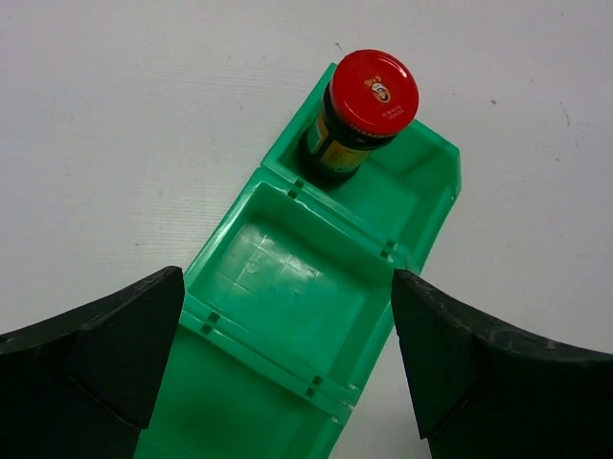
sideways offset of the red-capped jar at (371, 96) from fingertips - Right by 55mm.
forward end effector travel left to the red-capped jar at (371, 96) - 159mm.
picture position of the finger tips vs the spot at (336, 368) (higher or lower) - Higher.
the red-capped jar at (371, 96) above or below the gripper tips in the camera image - Above.
